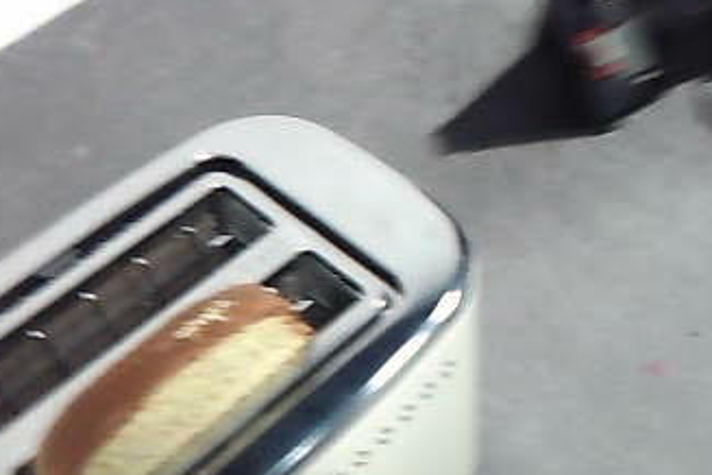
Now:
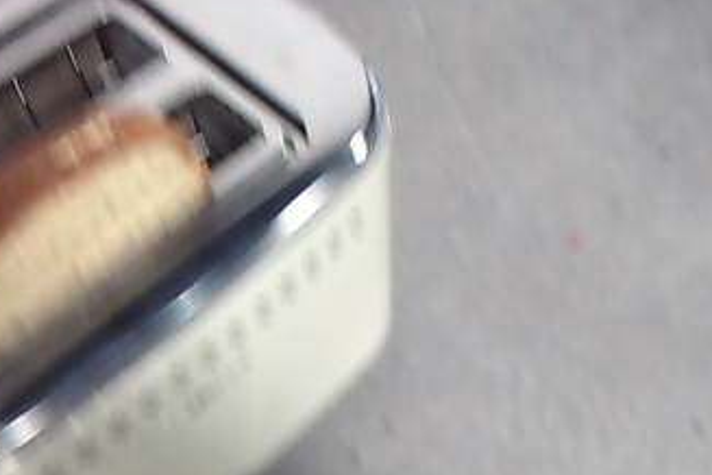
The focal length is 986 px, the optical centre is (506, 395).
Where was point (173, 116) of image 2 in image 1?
[282, 283]
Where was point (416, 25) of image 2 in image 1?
[495, 170]
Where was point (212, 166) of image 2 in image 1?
[316, 329]
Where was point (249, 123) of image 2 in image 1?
[349, 285]
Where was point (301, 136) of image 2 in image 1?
[397, 293]
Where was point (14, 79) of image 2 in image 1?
[138, 256]
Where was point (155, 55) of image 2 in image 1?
[265, 228]
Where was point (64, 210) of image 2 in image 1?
[182, 377]
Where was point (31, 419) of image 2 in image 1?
out of view
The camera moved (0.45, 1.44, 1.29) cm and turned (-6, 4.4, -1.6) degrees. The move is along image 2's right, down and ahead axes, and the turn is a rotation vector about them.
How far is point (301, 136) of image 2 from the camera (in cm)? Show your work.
In image 1: (397, 293)
Lens distortion: small
Without the rotation = (397, 293) rotated by (6, -4.4, 1.6) degrees = (321, 181)
Shift in y = 181 - 136 = 45 px
Pixels from centre = 181 - 395 = -214 px
Depth = (focal length × move down - pixels from centre × move ahead) / shift = (986 × 1.44 - (-214) × 1.29) / 45 = (1419.84 - (-276.06)) / 45 = 1695.9 / 45 = 37.7 cm
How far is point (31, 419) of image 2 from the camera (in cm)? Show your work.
In image 1: out of view, so can't triangulate
Estimated depth ≈ 31.7 cm
